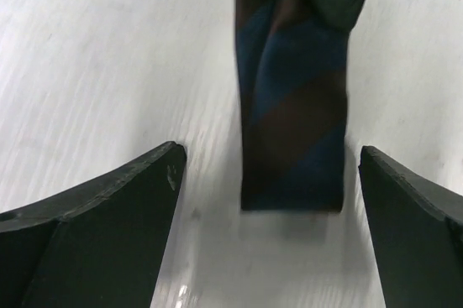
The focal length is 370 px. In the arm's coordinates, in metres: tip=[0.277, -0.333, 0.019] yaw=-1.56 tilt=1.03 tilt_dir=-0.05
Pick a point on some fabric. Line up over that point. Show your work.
Fabric: pixel (292, 51)
Going straight down, the gripper lands at: (269, 152)
Error right in the image ≈ 0.009 m
Error up in the image ≈ 0.041 m
Image right, in the arm's axes = (cos(yaw), sin(yaw)) = (cos(-1.56), sin(-1.56)) = (0.011, -1.000)
Image up, in the arm's axes = (-sin(yaw), cos(yaw)) = (1.000, 0.011)
Move = error right * image right + error up * image up = 0.009 * (0.011, -1.000) + 0.041 * (1.000, 0.011) = (0.041, -0.009) m
Goal = tip + move = (0.277, -0.333) + (0.041, -0.009) = (0.318, -0.342) m
Length of the move = sqrt(0.041^2 + (-0.009)^2) = 0.042 m
Lined up before moving (within 0.02 m)? 0.042 >= 0.02, so no
